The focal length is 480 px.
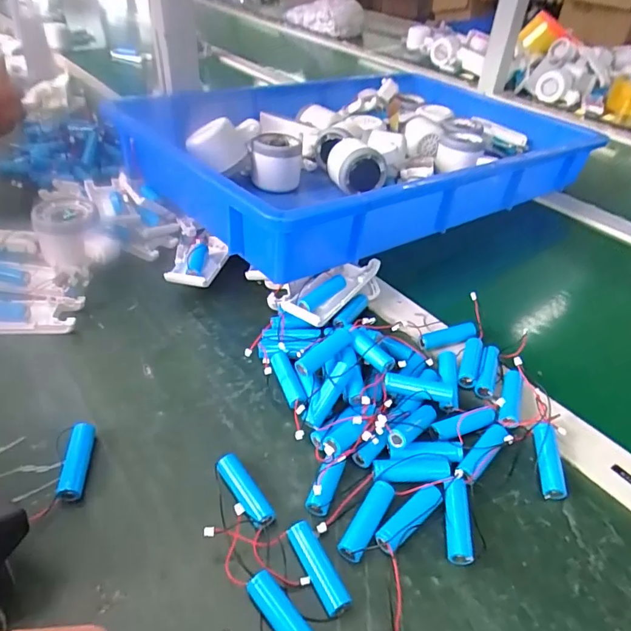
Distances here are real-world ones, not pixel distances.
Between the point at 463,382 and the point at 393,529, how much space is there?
5.31 inches

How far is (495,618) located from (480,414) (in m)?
0.126

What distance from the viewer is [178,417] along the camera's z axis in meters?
0.350

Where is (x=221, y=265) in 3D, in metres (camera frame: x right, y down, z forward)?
(-0.090, -0.048, 0.459)

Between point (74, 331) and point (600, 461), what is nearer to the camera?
point (600, 461)

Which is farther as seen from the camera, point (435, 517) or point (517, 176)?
point (517, 176)

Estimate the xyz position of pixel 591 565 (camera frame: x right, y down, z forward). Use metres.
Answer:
(0.164, 0.148, 0.285)

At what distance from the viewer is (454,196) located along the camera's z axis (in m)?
0.475

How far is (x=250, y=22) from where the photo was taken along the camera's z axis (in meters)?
1.505

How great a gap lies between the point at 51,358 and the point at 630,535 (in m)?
0.431

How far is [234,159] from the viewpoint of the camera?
0.552 m

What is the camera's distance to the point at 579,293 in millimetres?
712

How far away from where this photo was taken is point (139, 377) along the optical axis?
0.379m

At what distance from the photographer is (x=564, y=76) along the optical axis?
0.964 metres

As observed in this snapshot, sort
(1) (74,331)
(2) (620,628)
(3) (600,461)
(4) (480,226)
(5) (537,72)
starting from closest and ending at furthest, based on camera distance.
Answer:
(2) (620,628), (3) (600,461), (1) (74,331), (4) (480,226), (5) (537,72)

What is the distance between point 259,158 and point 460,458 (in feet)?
1.251

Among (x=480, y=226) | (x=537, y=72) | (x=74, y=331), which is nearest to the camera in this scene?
(x=74, y=331)

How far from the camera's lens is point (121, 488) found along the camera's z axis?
0.307 m

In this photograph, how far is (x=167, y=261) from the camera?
19.02 inches

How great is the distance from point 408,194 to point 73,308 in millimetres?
309

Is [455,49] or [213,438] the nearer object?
[213,438]

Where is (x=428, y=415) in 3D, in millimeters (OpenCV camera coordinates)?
(82, 73, 349)

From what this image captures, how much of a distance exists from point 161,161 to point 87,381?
286 mm
